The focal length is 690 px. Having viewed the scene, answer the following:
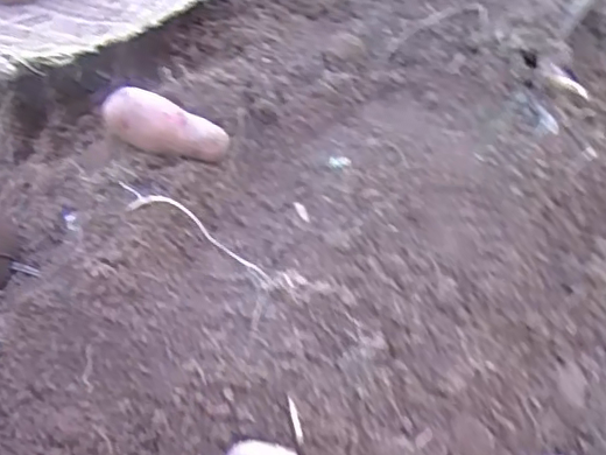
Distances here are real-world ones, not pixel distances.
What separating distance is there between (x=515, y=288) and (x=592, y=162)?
0.122m

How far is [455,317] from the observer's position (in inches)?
18.66

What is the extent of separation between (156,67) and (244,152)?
0.202 meters

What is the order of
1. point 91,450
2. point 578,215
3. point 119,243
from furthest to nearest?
point 578,215 > point 119,243 > point 91,450

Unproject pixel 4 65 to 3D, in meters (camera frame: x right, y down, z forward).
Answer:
(-0.221, -0.119, 0.495)

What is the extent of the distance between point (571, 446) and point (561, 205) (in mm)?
169

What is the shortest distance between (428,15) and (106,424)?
43.4 cm

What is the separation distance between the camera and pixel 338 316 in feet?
1.430

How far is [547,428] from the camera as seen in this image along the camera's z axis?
0.480 metres

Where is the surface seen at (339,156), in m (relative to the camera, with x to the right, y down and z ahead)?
(0.028, -0.056, 0.541)

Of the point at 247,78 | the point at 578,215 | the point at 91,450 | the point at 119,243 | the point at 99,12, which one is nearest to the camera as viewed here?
the point at 91,450

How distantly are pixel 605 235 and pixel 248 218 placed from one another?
0.279 m

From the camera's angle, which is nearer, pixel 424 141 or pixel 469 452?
pixel 469 452

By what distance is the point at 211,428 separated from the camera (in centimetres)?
41.5

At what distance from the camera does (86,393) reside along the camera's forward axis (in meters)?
0.441

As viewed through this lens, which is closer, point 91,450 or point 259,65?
point 91,450

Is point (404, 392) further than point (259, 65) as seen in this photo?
No

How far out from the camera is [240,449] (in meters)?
0.398

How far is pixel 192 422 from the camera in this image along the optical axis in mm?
418

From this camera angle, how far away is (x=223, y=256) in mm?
497

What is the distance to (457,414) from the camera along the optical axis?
44.8 cm

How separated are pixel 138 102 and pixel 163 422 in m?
0.240

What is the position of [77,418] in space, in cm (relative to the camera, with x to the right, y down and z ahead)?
(-14.0, 11.7, 43.4)
